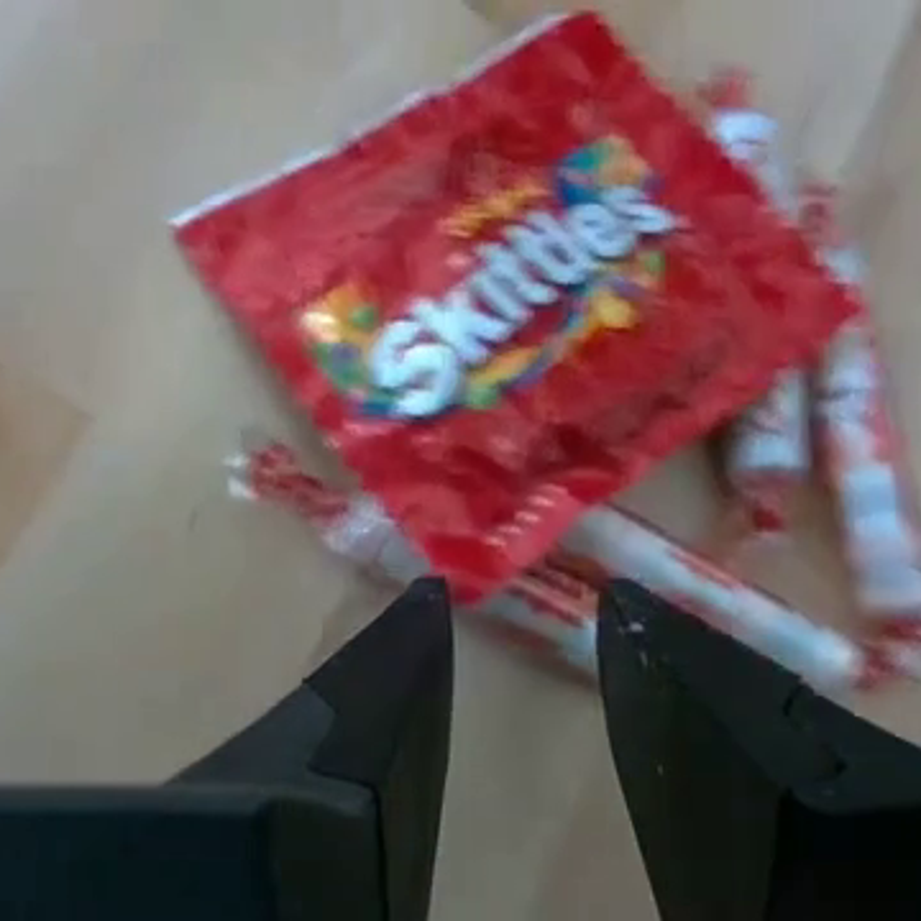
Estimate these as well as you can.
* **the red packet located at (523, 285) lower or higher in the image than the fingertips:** Higher.
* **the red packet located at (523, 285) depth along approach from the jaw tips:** 2.8cm.
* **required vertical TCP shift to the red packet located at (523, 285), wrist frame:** Up by 3.9cm.
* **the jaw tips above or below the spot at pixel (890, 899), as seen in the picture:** Above.
